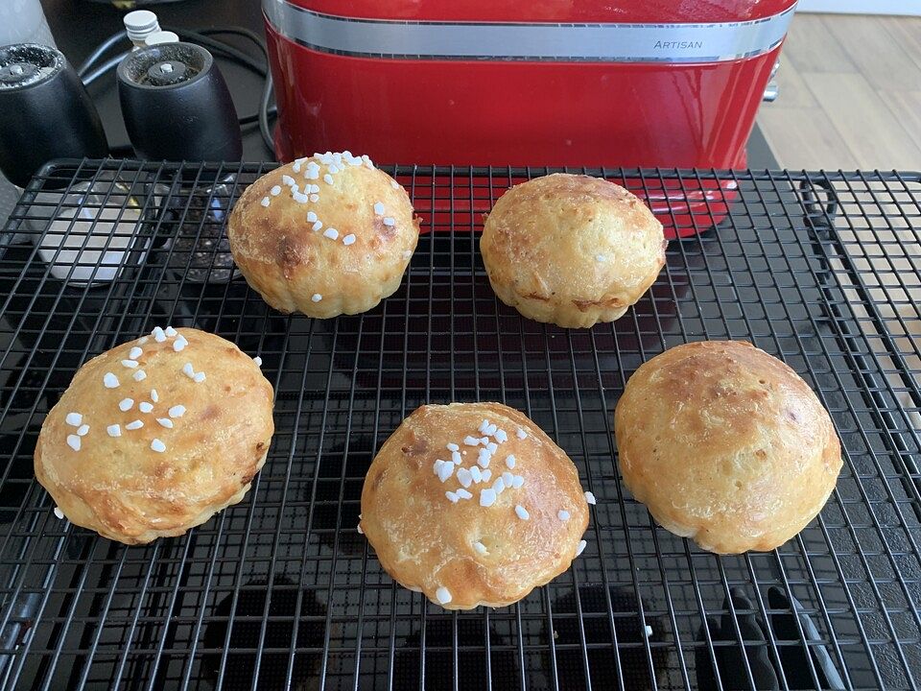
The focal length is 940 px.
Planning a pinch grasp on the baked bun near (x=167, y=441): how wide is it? 8.1 cm wide.
